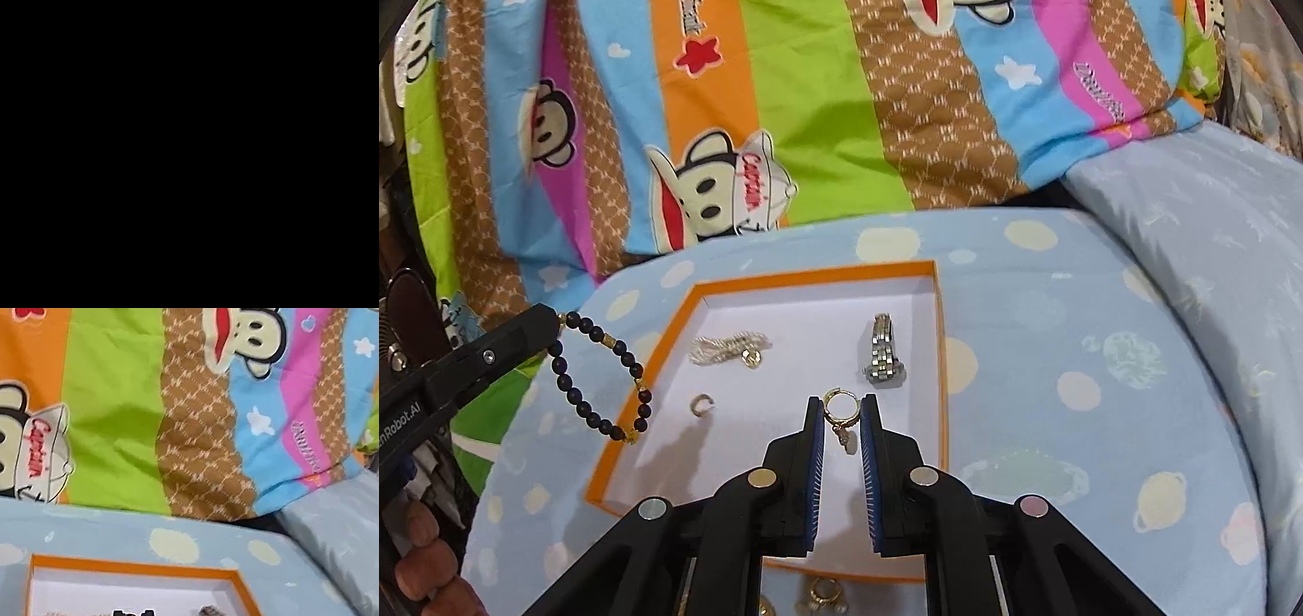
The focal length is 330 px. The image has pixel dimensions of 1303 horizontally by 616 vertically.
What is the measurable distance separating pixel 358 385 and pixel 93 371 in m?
0.692

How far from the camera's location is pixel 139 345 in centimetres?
49.4

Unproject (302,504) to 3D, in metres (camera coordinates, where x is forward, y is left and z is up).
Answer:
(0.554, -0.196, -0.066)

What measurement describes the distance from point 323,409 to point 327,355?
139 mm

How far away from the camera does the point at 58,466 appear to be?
434mm

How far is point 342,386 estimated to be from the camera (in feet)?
2.587

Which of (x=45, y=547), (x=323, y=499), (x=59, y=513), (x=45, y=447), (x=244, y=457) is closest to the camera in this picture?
(x=45, y=547)

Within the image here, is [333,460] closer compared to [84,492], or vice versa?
[84,492]

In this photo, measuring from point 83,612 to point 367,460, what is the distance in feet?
3.462

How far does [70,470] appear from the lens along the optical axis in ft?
1.457

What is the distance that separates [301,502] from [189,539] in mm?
246

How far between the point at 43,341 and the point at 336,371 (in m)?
0.684

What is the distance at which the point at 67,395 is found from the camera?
434 millimetres

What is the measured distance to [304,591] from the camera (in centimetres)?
39.5

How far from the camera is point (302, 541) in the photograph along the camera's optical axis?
498 millimetres

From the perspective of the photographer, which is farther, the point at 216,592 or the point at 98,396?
the point at 98,396

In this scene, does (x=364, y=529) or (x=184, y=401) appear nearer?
(x=184, y=401)

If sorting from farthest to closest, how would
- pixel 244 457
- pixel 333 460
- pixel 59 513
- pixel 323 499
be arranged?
pixel 333 460, pixel 323 499, pixel 244 457, pixel 59 513

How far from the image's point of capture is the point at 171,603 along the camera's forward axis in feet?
0.981

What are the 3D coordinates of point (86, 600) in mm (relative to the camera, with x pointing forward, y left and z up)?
(264, 88, -120)

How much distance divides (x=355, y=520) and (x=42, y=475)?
1.783 feet

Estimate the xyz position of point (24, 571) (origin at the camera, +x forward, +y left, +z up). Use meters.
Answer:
(0.268, 0.151, -0.097)

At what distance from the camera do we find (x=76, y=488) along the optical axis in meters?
0.433
